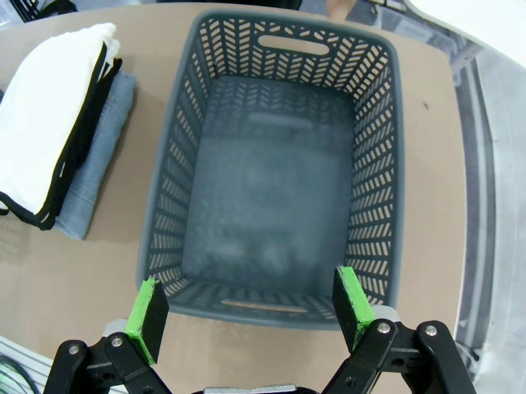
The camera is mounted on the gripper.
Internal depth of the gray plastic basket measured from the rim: 12.1 centimetres
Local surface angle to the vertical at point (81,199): 46 deg
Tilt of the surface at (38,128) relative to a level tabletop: 4 deg
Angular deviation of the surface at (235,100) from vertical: 90 deg
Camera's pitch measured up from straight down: 11 deg
